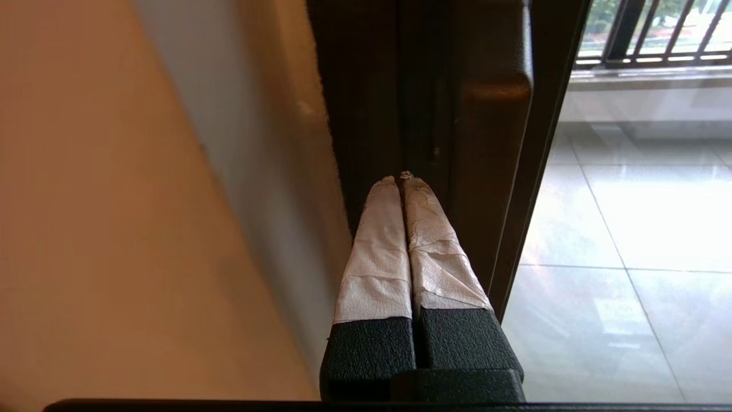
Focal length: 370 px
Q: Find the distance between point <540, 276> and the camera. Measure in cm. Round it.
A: I'd say 130 cm.
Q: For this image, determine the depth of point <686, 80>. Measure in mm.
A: Depth: 1632 mm.
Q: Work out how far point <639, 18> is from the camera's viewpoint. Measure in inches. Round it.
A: It's roughly 62 in from the lens.
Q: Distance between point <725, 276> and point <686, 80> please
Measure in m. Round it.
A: Somewhere around 0.93 m.
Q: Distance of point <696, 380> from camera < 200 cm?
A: yes
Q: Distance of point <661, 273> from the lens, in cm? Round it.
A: Estimated at 127 cm.
